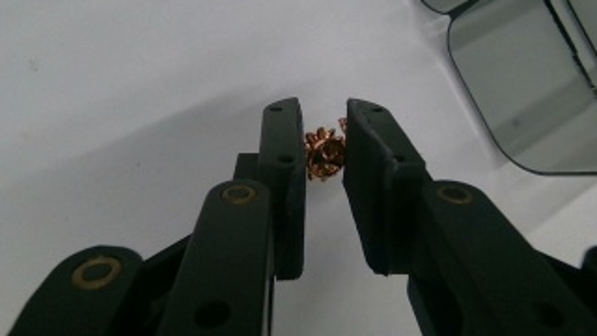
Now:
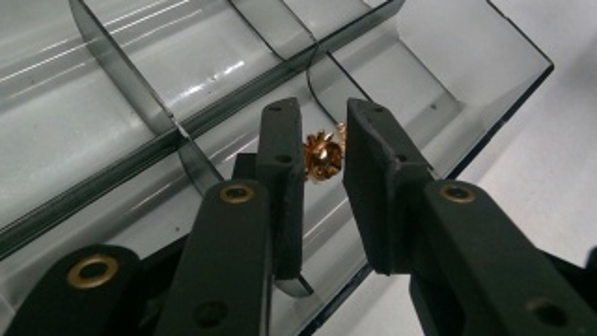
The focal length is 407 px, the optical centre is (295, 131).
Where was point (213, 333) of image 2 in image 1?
on the gripper
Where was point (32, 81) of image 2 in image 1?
out of view
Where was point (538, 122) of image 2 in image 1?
out of view
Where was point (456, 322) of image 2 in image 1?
on the gripper
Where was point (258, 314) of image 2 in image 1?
on the gripper
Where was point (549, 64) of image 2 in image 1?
out of view
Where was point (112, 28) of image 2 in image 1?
out of view
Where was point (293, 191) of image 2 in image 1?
on the gripper
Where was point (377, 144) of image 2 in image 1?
on the gripper
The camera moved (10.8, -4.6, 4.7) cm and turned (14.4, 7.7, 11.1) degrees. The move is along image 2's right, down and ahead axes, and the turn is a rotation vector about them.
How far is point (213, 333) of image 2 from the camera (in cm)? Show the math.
In image 1: it moves with the camera, so can't triangulate
Depth ≈ 4.5 cm
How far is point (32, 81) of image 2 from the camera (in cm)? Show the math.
In image 1: out of view, so can't triangulate
Depth ≈ 13.3 cm
